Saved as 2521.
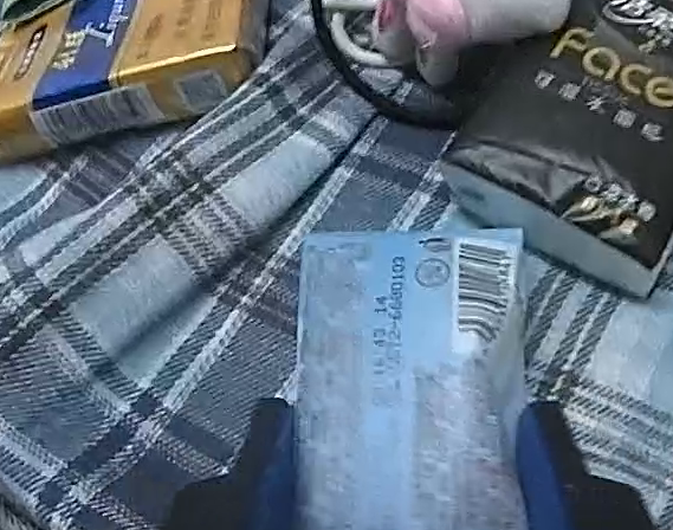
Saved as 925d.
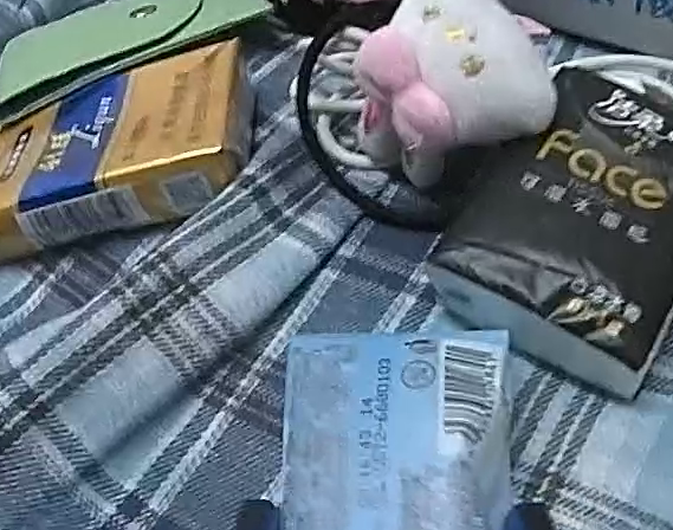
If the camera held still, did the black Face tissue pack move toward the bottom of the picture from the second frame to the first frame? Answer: No
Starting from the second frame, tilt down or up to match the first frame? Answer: Down
